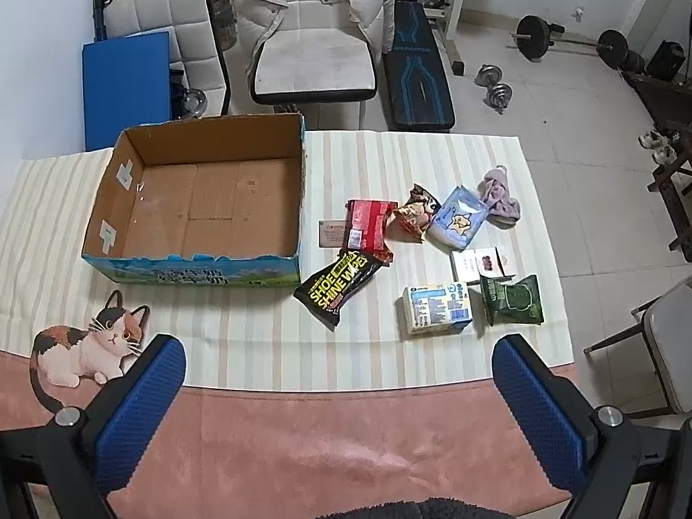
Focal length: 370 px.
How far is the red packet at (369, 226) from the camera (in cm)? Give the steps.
Actual size ≈ 9.2 cm
Opposite edges: (367, 252), (372, 200)
Size in pixels = √((372 - 367)² + (252 - 200)²) = 52 px
Distance = focal length × actual size / size in pixels = 370 × 9.2 / 52 = 65.5 cm
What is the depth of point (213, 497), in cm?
43.3
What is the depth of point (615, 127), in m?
1.715
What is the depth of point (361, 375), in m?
0.531
